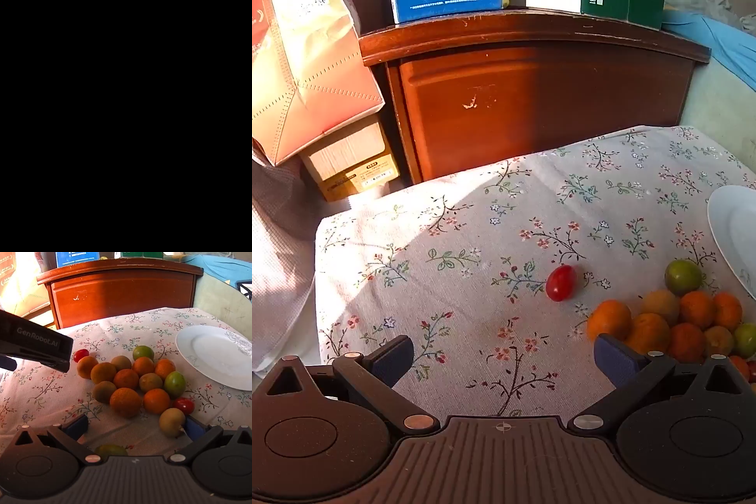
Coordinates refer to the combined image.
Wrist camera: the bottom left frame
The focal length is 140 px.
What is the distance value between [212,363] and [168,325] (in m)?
0.162

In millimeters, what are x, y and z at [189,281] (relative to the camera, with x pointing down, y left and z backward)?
(-319, -202, -360)

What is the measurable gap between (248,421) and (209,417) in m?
0.063

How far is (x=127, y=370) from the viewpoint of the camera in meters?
0.177

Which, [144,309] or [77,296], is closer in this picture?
[77,296]

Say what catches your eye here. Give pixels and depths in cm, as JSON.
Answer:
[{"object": "red tomato", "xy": [183, 404], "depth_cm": 14.4}, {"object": "empty white plate", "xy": [222, 357], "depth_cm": 21.9}, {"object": "flowered tablecloth", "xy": [40, 391], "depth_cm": 19.0}, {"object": "green fruit", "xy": [110, 450], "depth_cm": 11.0}, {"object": "brownish-green fruit", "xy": [172, 422], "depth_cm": 12.3}]

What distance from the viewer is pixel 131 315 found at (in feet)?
1.224

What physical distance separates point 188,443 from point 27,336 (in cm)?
16.7

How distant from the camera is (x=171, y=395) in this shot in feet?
0.524

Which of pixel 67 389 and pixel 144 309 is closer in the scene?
pixel 67 389

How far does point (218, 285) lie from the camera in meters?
0.298

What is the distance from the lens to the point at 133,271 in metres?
0.308

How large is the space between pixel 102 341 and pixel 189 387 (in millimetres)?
189

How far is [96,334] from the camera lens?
31.0 cm

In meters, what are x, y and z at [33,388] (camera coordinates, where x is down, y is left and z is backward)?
(0.015, 0.146, -0.195)

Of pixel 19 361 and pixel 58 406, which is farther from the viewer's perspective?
pixel 19 361

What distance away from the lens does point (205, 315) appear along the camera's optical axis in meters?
0.359

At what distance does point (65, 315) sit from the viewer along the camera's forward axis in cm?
34.6
